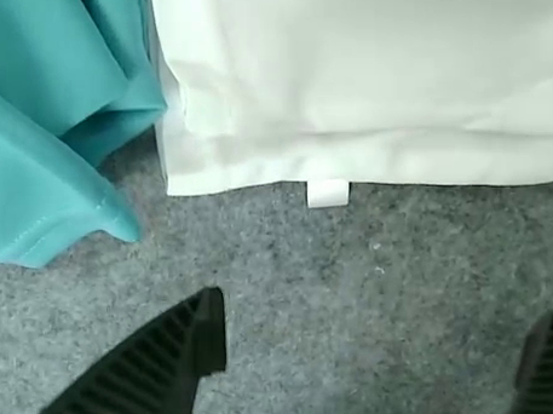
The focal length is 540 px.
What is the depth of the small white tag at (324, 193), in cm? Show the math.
Real size ≈ 1.4 cm
Edge pixels: (306, 193), (349, 193)
Apparent size = 349 - 306 = 43 px
Distance = focal length × real size / apparent size = 540 × 1.4 / 43 = 17.6 cm
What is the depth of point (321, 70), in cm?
16.0
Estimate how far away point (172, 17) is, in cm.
14.9
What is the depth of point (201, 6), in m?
0.150
